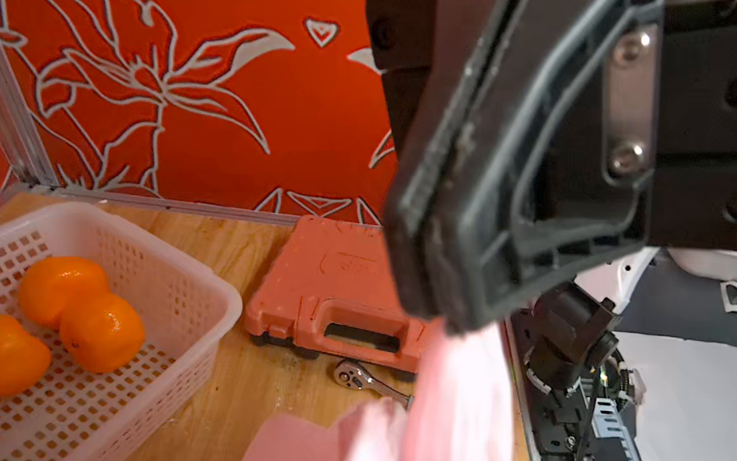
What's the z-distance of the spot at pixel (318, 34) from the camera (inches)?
25.0 in

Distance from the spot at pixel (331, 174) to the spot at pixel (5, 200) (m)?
0.477 m

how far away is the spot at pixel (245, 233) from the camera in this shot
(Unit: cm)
68.8 cm

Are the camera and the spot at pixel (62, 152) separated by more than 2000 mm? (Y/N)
N

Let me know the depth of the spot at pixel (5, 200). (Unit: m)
0.729 m

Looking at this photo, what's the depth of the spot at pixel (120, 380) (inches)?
19.2 in

